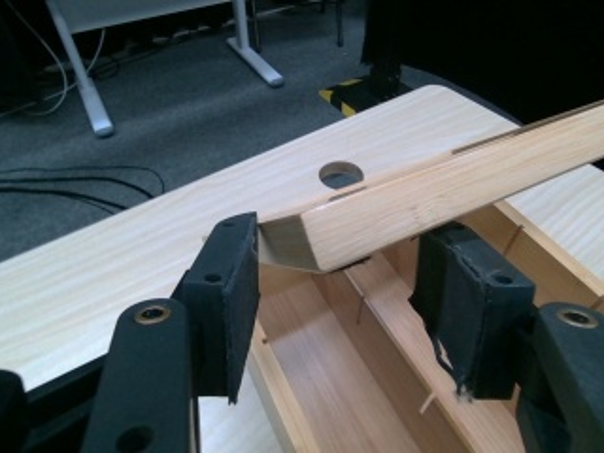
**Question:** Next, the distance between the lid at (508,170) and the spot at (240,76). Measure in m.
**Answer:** I'd say 2.027 m.

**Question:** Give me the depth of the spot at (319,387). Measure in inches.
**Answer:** About 11.8 in.

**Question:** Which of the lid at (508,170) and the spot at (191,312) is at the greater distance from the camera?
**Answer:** The lid at (508,170) is farther.

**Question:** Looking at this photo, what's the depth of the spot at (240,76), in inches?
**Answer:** I'd estimate 77.5 in.

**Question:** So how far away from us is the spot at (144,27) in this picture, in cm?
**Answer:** The spot at (144,27) sits about 221.0 cm away.

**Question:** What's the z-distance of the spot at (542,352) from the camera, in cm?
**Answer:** Somewhere near 6.4 cm.

